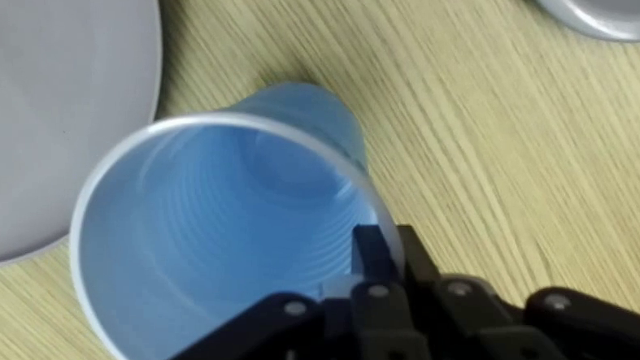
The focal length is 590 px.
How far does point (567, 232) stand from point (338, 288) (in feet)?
0.72

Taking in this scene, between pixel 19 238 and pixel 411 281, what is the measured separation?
0.798 ft

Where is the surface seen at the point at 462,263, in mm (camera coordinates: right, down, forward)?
(76, 45, 324)

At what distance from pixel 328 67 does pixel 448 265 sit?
5.03 inches

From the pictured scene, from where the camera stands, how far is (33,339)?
345 mm

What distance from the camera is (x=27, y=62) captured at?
0.872ft

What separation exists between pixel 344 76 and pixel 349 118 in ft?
0.09

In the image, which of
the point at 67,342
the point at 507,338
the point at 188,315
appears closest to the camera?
the point at 507,338

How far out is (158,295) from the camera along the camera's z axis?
0.19m

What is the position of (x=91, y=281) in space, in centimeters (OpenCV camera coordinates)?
(-6.5, 2.9, 16.3)

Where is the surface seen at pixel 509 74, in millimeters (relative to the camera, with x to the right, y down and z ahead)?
(85, -48, 278)

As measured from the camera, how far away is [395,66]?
275mm

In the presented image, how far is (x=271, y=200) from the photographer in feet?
0.85

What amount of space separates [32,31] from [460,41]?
19.1 centimetres

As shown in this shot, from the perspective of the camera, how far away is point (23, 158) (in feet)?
0.94

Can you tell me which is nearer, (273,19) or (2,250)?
(273,19)

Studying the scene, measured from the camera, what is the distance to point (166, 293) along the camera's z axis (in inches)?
7.54

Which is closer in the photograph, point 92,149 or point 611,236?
point 92,149

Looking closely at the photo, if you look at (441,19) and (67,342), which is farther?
(67,342)

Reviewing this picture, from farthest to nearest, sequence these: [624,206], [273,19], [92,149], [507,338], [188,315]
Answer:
[624,206]
[92,149]
[273,19]
[188,315]
[507,338]

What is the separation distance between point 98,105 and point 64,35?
0.03 m

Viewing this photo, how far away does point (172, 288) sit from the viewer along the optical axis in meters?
0.20

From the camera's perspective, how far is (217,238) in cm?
22.3
